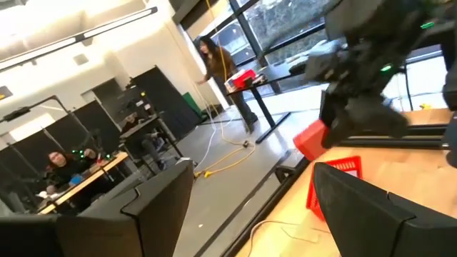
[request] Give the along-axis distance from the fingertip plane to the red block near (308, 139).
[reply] Roughly 9.2 inches.
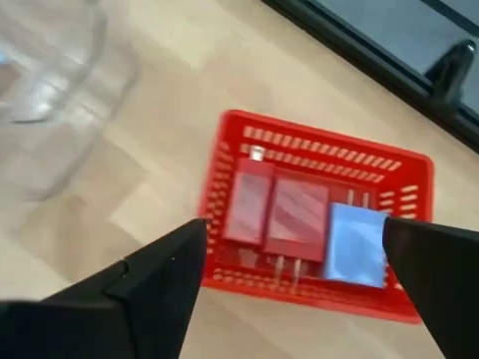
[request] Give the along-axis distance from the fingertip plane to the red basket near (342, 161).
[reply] Roughly 5.5 inches.
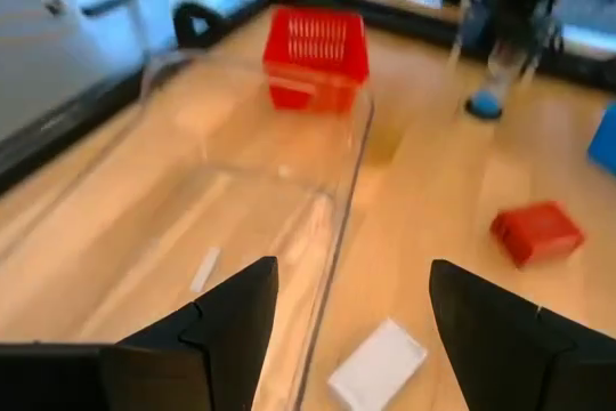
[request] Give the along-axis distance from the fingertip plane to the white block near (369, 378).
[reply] Roughly 3.2 inches.
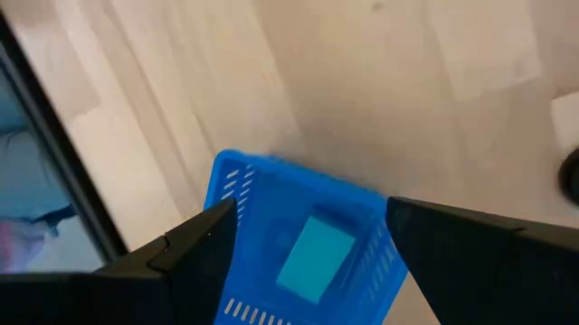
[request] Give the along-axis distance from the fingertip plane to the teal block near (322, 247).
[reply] Roughly 2.8 inches.
